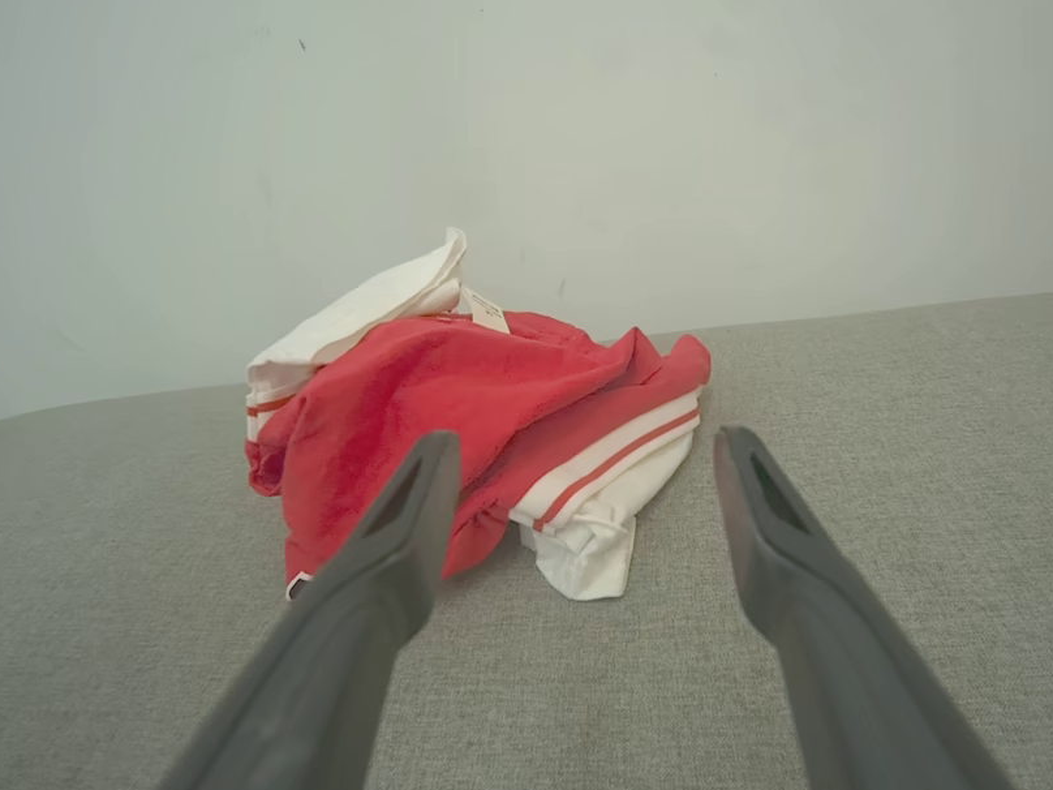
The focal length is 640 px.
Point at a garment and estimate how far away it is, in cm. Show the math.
Location: (564, 406)
Opposite edges: (251, 455), (690, 430)
Size in the image = sqrt((690 - 251)**2 + (455 - 430)**2) = 440 px
Actual size ~ 18.8 cm
Distance from the camera = focal length * actual size / size in the image = 640 * 18.8 / 440 = 27.3 cm
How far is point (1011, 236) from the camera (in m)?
0.572
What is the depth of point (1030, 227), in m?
0.567
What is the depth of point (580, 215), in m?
0.600
